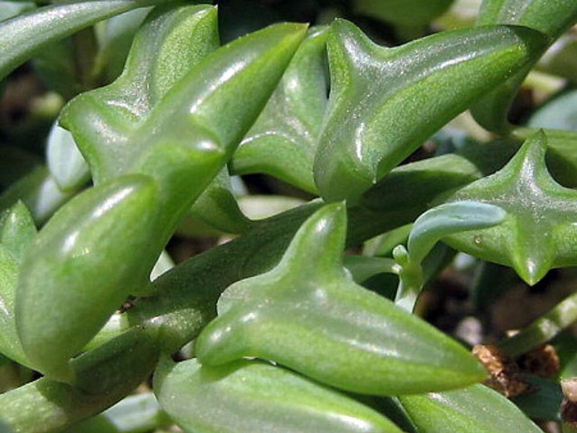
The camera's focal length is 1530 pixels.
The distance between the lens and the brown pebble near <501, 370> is 12.2 centimetres.
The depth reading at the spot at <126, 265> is 9.4 centimetres.
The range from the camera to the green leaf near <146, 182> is 9.2 centimetres.
